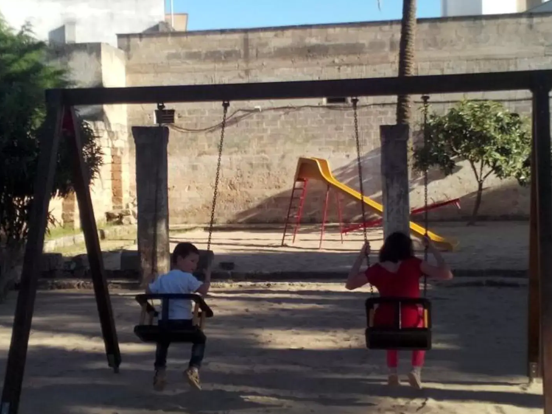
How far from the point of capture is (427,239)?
701 cm

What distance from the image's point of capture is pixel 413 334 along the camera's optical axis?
19.4ft

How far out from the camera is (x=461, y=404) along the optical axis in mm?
6258

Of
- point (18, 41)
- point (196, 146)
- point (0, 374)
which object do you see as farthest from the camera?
point (196, 146)

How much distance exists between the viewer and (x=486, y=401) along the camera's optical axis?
635 centimetres

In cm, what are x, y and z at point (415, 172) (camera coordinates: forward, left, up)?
(2366, -368, 90)

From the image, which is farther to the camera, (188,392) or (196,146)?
(196,146)

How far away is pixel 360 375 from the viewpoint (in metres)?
7.22

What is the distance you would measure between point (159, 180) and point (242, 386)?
18.2ft

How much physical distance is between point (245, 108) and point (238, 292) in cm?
1303

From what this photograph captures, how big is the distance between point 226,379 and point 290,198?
16.7 meters

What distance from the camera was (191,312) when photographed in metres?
6.50

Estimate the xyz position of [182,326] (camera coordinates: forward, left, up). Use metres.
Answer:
(6.31, 0.65, -0.83)

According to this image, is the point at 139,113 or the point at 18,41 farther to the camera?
the point at 139,113

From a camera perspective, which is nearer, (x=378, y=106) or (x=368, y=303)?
(x=368, y=303)

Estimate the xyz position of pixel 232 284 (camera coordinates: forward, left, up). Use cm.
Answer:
(1278, 61, -109)

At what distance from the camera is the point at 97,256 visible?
7.29 m

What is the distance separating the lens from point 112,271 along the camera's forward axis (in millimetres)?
13343

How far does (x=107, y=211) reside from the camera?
24434mm

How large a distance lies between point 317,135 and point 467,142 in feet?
16.6

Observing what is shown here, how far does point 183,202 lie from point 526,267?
1423 cm

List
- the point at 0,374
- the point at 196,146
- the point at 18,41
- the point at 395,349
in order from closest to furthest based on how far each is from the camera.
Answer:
the point at 395,349, the point at 0,374, the point at 18,41, the point at 196,146

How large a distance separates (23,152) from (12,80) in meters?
9.97
